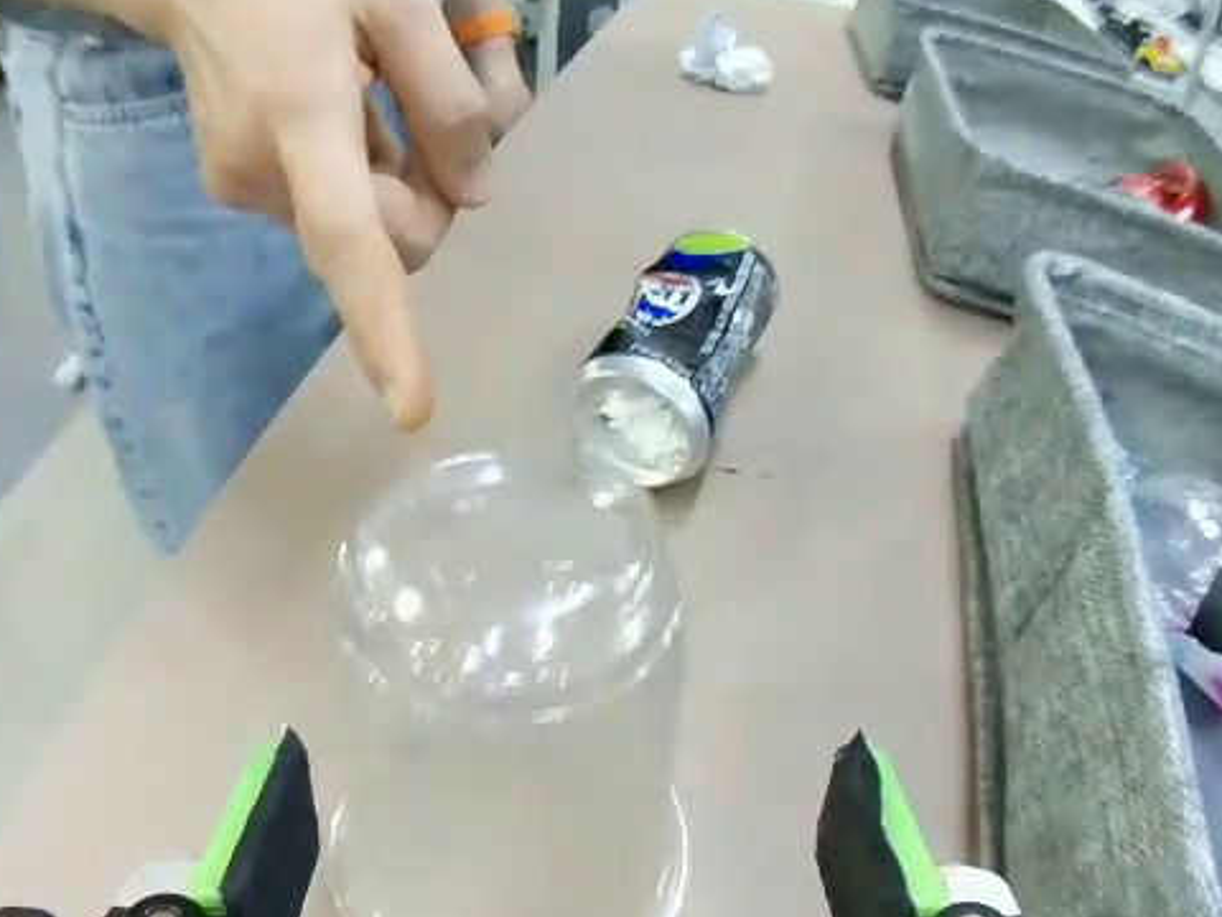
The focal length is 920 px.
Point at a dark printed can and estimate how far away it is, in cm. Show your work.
Location: (655, 385)
Edges: (618, 326), (734, 378)
Size in pixels = √((734 - 618)² + (378 - 326)²) = 127 px
Real size ≈ 4.8 cm
Depth = focal length · real size / size in pixels = 920 · 4.8 / 127 = 34.8 cm
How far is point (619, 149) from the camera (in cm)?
59.3
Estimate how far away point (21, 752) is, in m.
1.250
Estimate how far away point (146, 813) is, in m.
0.248
